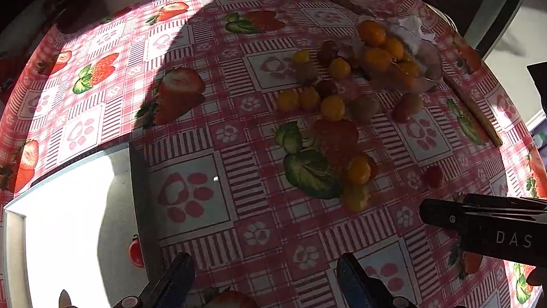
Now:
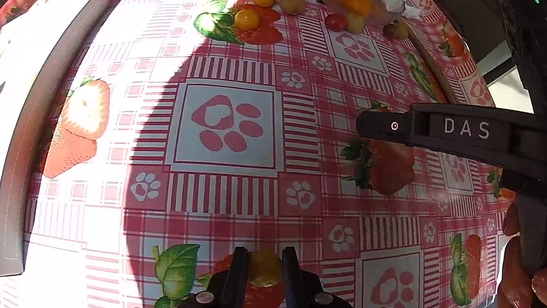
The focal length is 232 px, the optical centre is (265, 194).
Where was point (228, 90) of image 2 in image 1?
[368, 259]
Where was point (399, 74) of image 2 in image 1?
[455, 140]
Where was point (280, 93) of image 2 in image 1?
[403, 238]
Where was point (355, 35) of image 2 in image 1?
[415, 114]
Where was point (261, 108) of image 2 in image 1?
[396, 262]
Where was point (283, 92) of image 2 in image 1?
[404, 236]
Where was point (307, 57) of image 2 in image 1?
[403, 180]
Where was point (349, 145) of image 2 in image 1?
[451, 252]
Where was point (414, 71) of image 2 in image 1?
[461, 122]
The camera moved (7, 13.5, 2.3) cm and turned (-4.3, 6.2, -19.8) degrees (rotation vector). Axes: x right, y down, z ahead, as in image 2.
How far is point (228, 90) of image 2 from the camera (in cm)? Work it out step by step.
Match in image 1: (368, 259)
Lens distortion: too large to triangulate
Estimated depth ≈ 15.3 cm
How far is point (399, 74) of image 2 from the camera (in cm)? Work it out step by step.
Match in image 1: (455, 140)
Lens distortion: too large to triangulate
Estimated depth ≈ 20.7 cm
